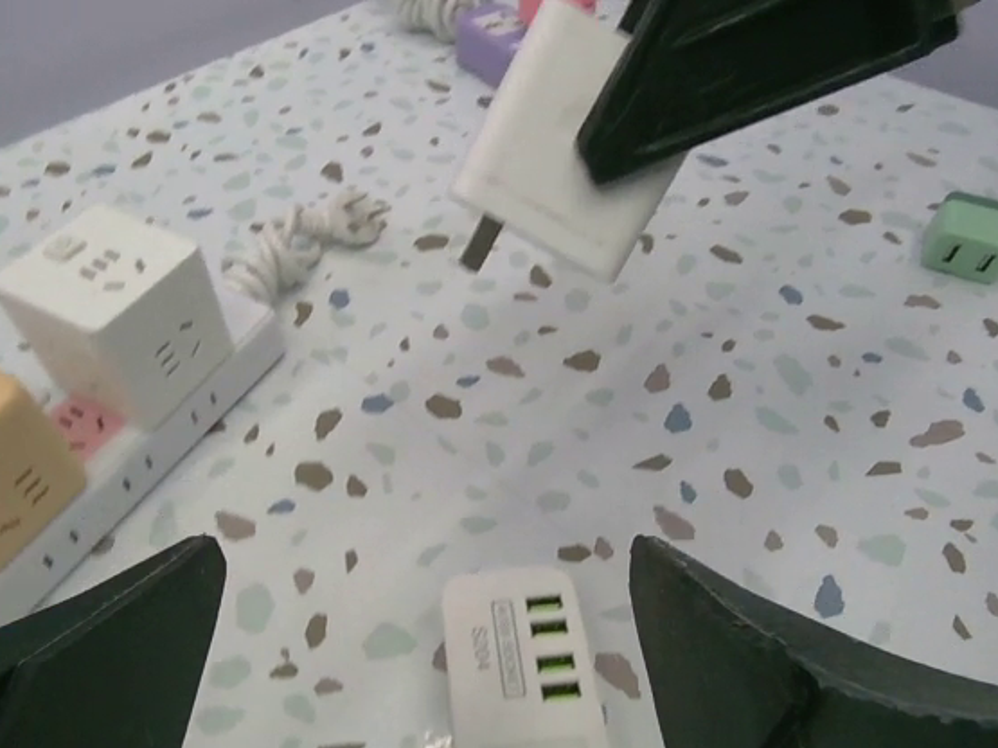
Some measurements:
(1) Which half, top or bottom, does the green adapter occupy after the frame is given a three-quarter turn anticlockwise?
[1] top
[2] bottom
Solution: 2
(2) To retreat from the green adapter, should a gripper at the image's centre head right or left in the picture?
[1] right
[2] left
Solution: 2
